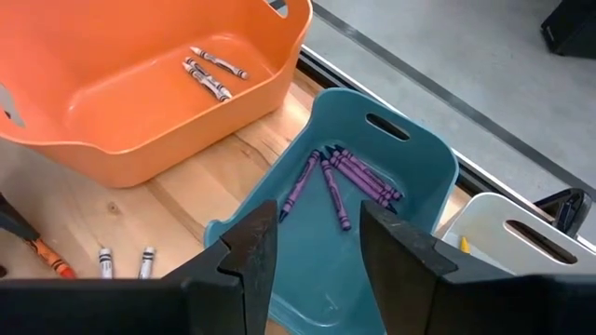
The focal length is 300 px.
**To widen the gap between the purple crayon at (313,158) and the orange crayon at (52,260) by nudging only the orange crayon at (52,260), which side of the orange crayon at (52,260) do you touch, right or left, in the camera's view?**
right

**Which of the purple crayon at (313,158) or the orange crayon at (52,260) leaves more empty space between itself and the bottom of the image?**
the purple crayon

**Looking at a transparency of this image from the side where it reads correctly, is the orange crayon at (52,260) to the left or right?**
left

